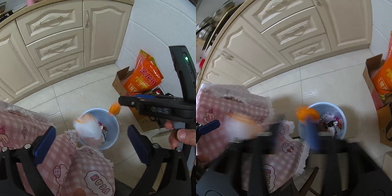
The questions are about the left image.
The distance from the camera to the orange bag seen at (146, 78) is 65 cm.
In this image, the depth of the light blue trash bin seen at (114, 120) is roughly 54 cm.
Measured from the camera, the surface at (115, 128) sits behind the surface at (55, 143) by 37 cm.
